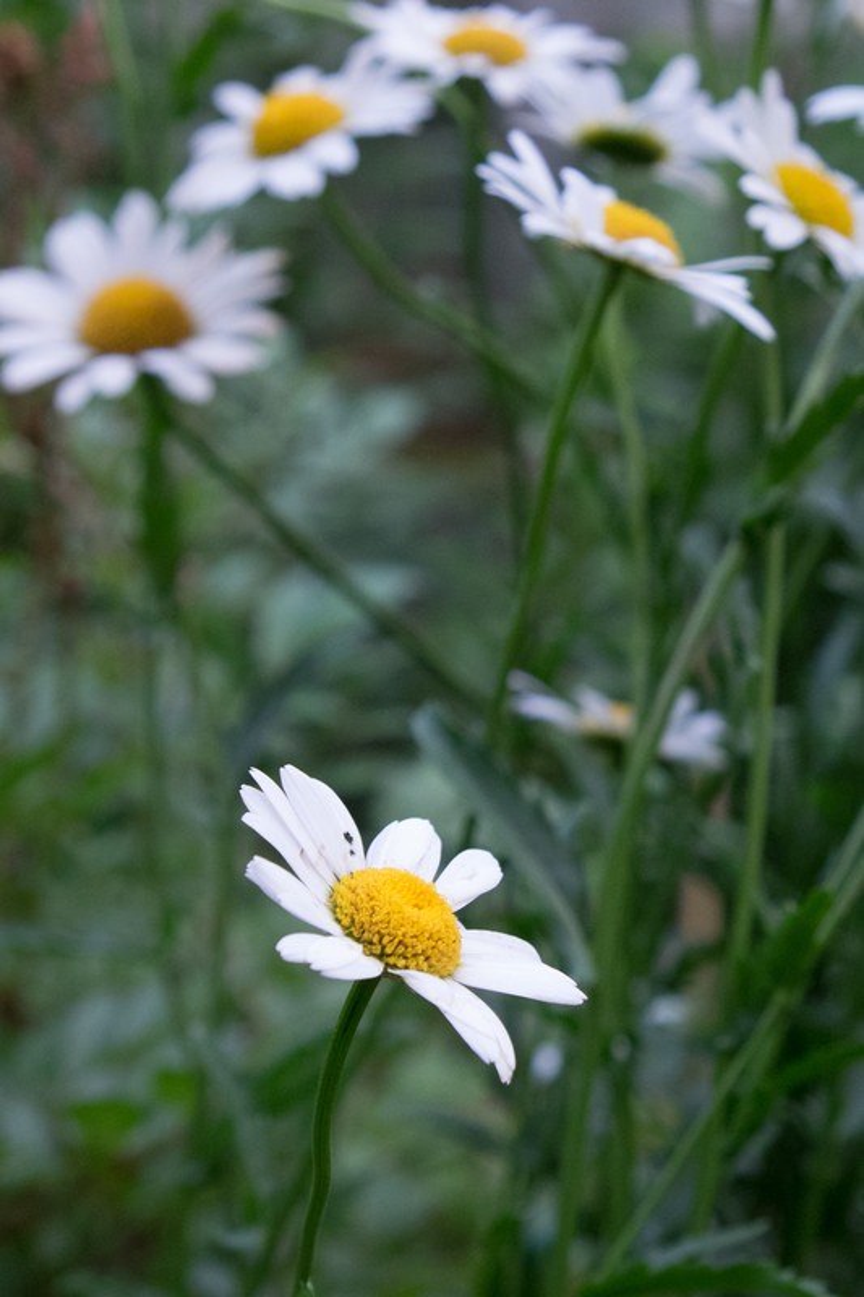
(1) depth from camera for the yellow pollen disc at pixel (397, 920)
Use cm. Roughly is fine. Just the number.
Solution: 28
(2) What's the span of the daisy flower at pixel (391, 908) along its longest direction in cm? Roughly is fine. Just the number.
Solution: 5
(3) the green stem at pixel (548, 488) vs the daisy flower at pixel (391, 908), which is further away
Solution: green stem
